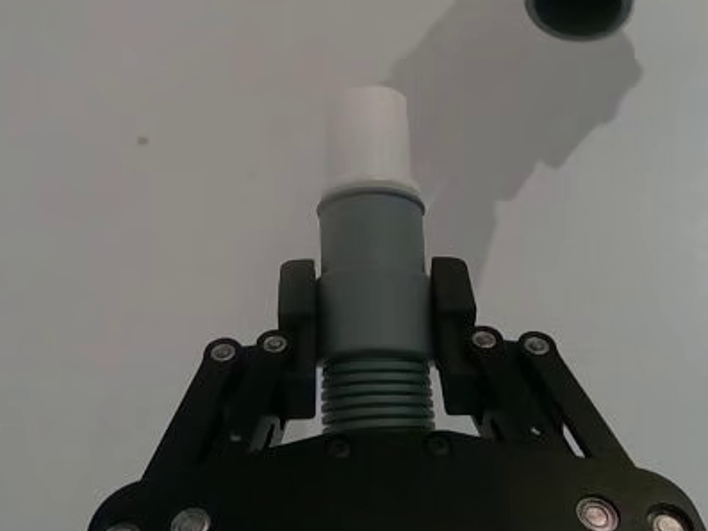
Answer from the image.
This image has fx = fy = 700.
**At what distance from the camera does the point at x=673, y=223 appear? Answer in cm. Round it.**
about 30 cm

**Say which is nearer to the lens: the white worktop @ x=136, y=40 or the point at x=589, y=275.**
the point at x=589, y=275

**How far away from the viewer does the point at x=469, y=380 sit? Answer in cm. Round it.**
about 14 cm

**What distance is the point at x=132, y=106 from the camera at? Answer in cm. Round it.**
about 36 cm

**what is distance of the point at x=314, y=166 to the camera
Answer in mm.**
about 331 mm

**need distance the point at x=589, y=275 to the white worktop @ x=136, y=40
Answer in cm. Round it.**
about 27 cm

